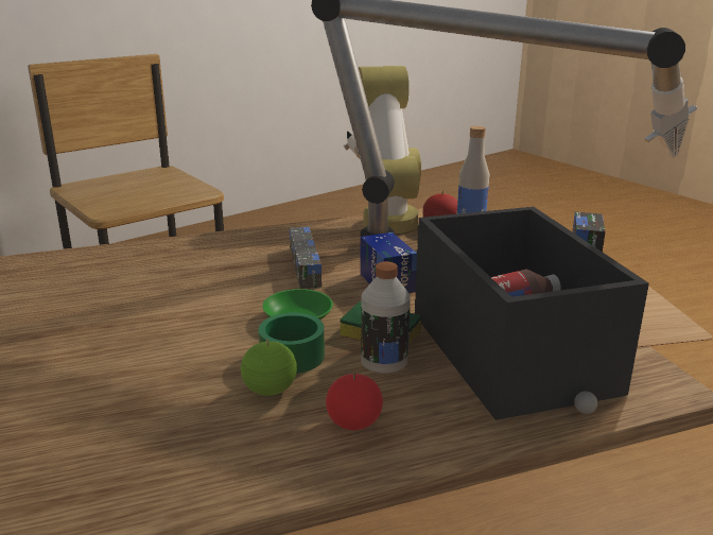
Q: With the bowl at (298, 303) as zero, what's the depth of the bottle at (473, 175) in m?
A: 0.21 metres
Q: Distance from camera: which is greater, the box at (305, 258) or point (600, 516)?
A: point (600, 516)
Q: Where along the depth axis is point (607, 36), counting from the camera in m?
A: 1.10 metres
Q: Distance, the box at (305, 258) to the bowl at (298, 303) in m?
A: 0.11 metres
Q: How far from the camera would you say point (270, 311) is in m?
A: 1.18 metres
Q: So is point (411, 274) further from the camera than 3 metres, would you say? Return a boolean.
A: false
